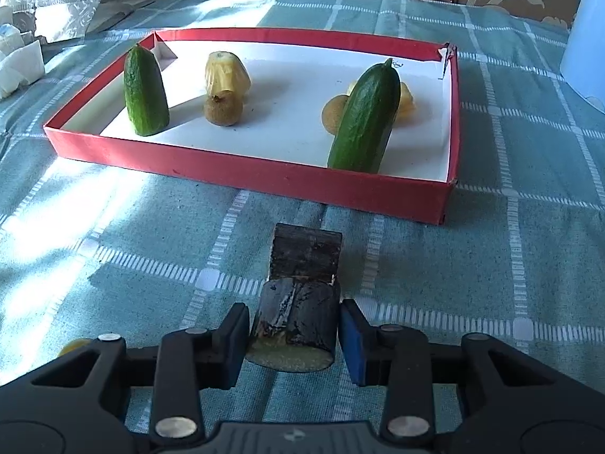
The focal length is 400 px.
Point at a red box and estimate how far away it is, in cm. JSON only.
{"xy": [398, 196], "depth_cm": 22.2}
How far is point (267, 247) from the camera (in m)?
0.230
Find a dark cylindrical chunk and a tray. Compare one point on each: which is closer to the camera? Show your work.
Dark cylindrical chunk: pixel (295, 326), depth ≈ 12.5 cm
Tray: pixel (280, 106), depth ≈ 31.9 cm
Compare the depths: 12.5 < 31.9
Closer: dark cylindrical chunk
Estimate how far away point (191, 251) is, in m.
0.233
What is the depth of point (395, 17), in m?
0.449
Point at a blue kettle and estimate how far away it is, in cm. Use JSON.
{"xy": [604, 62], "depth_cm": 29.0}
